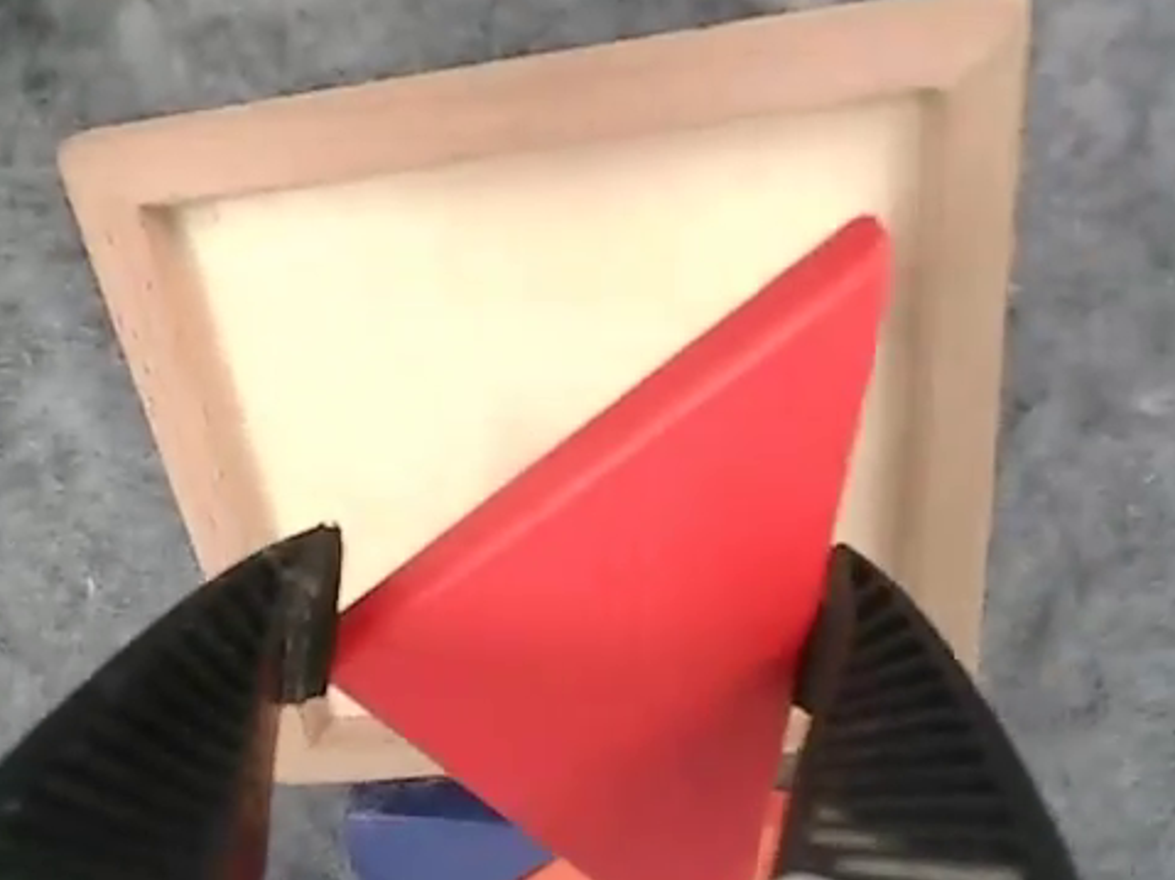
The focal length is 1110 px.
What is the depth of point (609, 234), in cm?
16.3
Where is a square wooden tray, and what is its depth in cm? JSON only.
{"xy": [376, 288], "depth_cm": 16.8}
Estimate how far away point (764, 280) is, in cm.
16.6
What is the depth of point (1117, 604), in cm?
19.7
